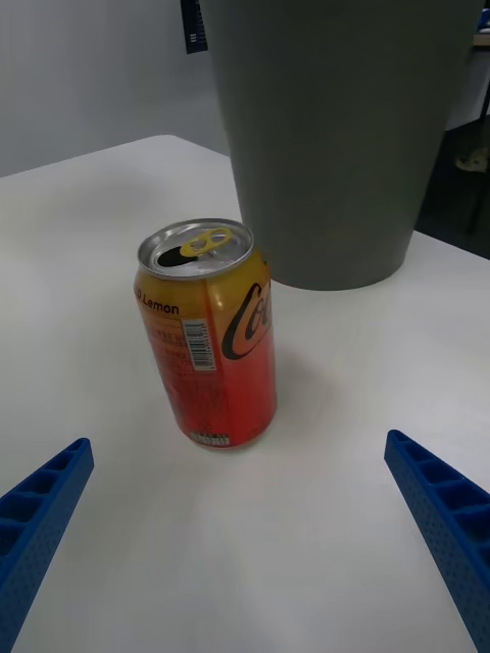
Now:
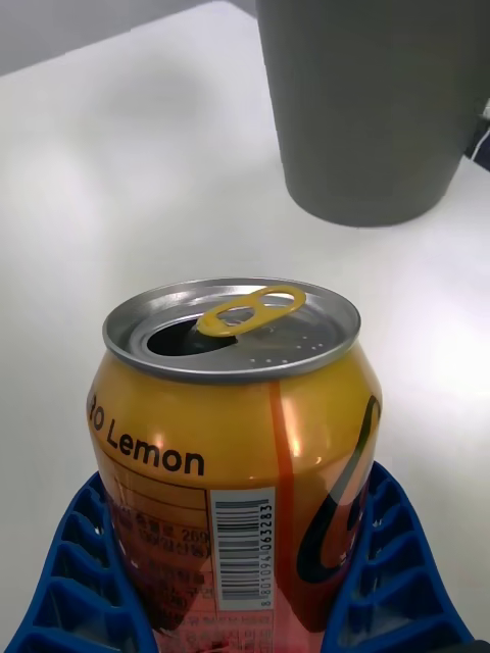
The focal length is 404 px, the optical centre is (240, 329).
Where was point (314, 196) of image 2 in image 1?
[285, 261]
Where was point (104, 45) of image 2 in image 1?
[55, 165]
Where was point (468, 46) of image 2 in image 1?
[419, 106]
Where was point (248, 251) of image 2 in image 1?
hidden
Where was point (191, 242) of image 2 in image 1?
hidden
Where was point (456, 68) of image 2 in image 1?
[412, 125]
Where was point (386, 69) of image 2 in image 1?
[352, 124]
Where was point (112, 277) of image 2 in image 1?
[69, 356]
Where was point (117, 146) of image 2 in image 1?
[71, 238]
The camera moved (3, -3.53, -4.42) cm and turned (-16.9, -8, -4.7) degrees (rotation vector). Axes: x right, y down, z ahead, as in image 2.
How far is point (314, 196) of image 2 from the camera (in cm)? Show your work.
In image 1: (285, 261)
Lens distortion: small
Corrected for the turn = (285, 261) rotated by (16.9, 8, 4.7) degrees = (363, 131)
Disparity in y = 131 − 196 = -65 px
Pixels from centre = 131 − 329 = -198 px
Depth = (focal length × move down − pixels from centre × move ahead) / disparity = (404 × (-3.53) − (-198) × (-4.42)) / (-65) = (-1426.12 − 875.16) / (-65) = -2301.28 / (-65) = 35.4 cm
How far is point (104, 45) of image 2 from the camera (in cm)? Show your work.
In image 1: (55, 165)
Lens distortion: too large to triangulate
Estimated depth ≈ 70.4 cm
